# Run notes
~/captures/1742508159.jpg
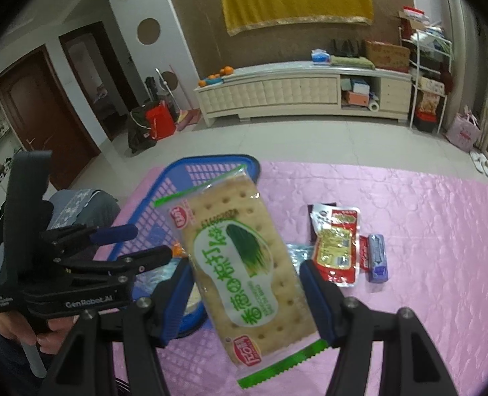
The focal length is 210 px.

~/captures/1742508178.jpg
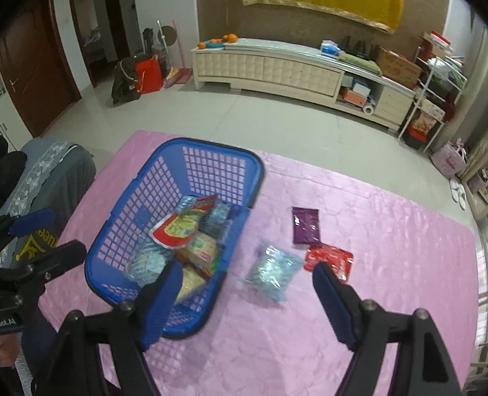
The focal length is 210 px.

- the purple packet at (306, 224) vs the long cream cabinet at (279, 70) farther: The long cream cabinet.
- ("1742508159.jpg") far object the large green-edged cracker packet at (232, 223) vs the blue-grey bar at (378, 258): The blue-grey bar.
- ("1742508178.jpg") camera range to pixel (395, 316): 0.058 meters.
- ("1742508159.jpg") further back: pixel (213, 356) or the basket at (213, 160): The basket at (213, 160).
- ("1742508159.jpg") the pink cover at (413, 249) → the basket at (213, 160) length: 0.367 meters.
